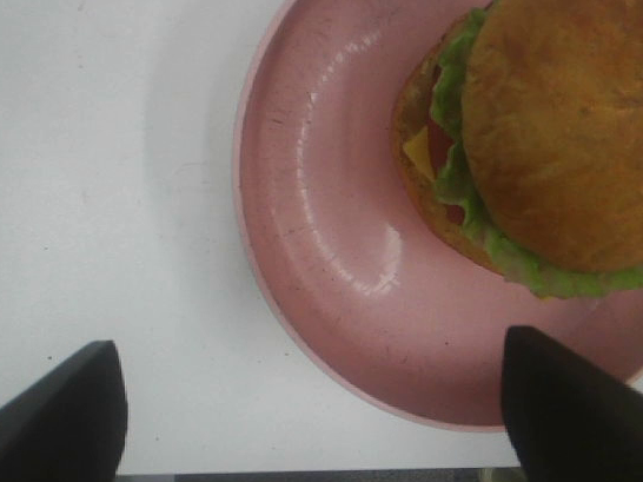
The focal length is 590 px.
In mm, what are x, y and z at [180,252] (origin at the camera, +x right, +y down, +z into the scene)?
(-58, 5, 241)

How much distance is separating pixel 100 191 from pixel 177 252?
39 mm

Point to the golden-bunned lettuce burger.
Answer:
[569, 114]

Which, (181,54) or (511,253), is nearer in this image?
(511,253)

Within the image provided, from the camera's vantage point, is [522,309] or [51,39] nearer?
[51,39]

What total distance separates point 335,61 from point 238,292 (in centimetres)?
10.5

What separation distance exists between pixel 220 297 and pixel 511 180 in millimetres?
129

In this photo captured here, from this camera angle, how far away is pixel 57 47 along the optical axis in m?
0.224

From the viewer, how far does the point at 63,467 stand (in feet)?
0.316

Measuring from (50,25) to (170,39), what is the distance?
0.045 m

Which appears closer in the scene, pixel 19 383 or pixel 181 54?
pixel 19 383

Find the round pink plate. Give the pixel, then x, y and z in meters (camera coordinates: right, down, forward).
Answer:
(327, 256), at (0.003, 0.007, 0.254)

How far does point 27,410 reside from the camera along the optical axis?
8.4cm

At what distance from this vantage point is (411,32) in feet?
0.819

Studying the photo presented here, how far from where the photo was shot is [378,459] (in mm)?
268

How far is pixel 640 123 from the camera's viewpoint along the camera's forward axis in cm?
16.2

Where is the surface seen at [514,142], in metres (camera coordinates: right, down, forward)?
(0.055, -0.028, 0.170)

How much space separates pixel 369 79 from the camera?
24.9 cm

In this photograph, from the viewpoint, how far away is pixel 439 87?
0.191m
